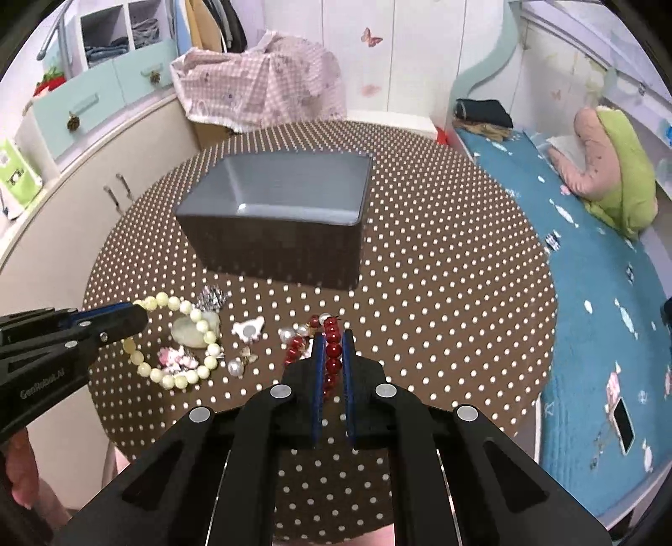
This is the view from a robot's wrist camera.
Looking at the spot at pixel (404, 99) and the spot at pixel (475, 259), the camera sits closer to the spot at pixel (475, 259).
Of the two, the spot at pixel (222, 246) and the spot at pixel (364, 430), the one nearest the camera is the spot at pixel (364, 430).
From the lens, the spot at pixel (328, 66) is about 1017mm away.
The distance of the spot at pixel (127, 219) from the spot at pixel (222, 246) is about 251mm.
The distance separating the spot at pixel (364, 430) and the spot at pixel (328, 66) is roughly 1492mm.
